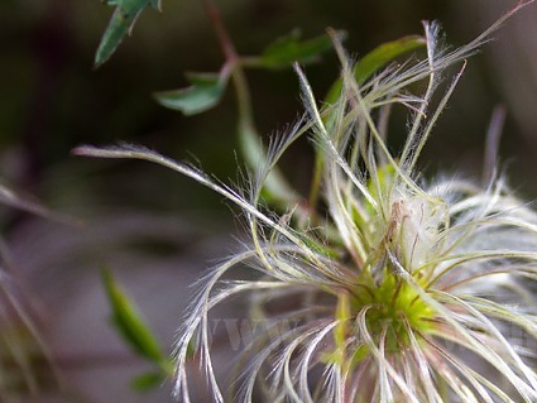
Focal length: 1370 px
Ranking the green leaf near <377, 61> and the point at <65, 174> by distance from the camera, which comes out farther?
the point at <65, 174>

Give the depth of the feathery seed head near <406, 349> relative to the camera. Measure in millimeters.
159 mm

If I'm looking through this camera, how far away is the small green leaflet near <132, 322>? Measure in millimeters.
178 mm

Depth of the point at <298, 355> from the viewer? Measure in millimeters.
159 mm

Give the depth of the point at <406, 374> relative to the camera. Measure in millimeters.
158 mm

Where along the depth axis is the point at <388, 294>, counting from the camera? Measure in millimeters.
158 mm

